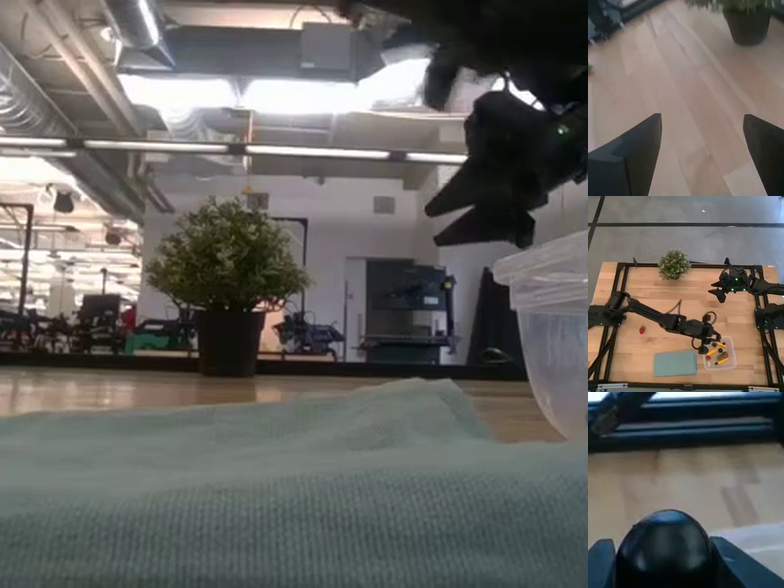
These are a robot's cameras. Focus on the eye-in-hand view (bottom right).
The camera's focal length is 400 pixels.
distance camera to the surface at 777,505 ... 40.5 centimetres.
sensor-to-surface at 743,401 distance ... 48.2 centimetres.
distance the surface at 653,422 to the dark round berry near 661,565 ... 37.9 centimetres.
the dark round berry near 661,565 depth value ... 9.8 centimetres.
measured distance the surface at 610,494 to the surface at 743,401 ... 19.4 centimetres.
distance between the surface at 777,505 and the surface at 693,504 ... 8.0 centimetres.
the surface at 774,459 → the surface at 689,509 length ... 12.3 centimetres.
